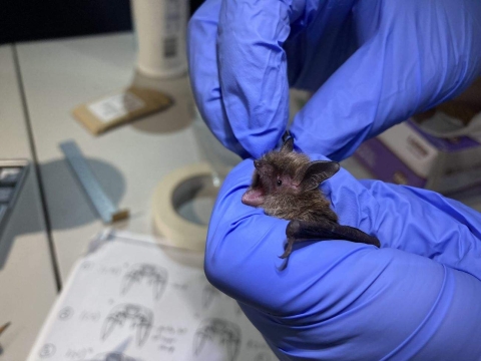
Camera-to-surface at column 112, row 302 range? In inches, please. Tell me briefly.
8.4 in or so.
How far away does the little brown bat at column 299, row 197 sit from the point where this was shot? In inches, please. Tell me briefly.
Close to 6.8 in.
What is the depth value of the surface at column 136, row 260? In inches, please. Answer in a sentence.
It's 9.0 in away.
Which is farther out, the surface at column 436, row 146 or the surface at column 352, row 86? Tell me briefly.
Probably the surface at column 436, row 146.
